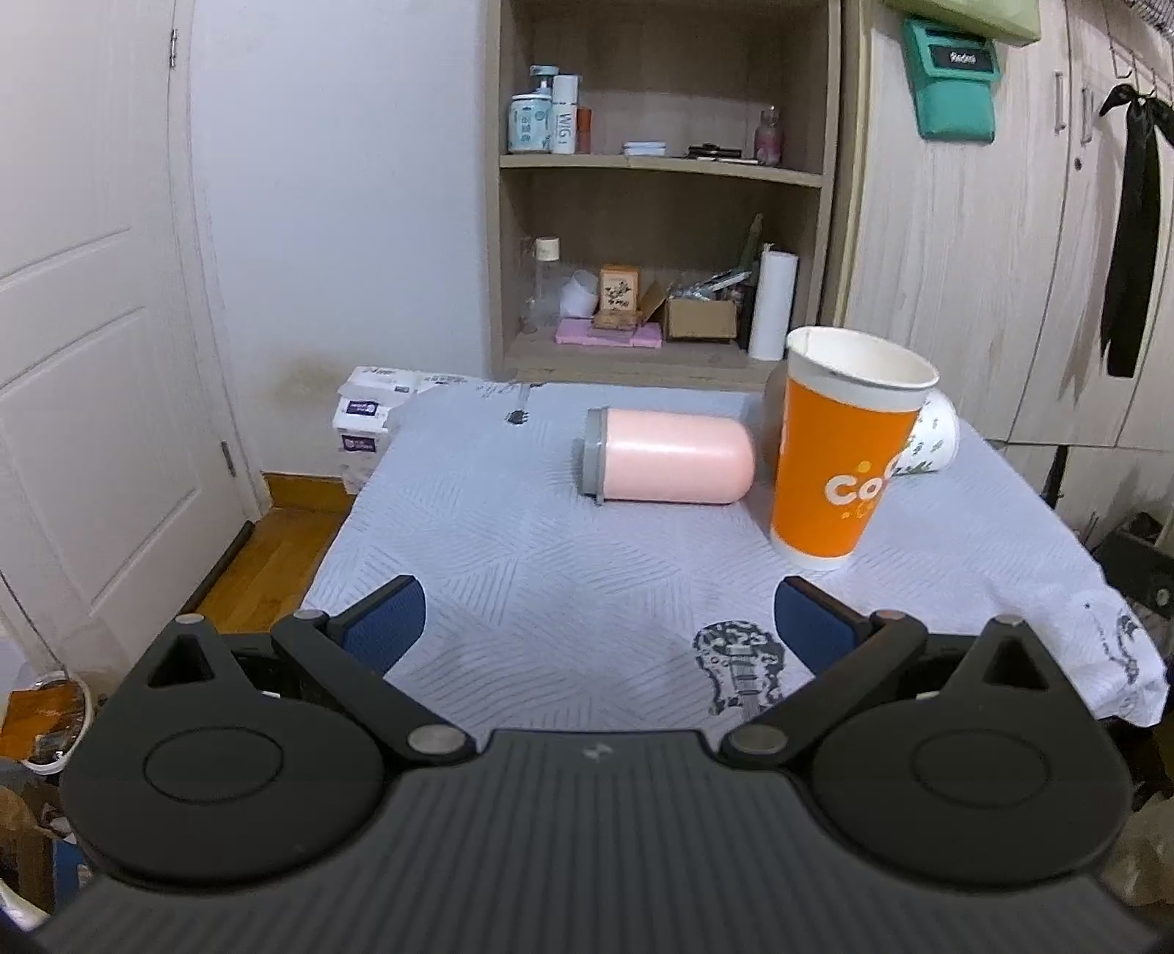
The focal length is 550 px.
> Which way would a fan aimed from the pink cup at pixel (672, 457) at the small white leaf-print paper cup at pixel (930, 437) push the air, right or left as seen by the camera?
right
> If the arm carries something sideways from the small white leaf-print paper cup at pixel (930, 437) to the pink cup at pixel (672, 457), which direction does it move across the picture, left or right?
left
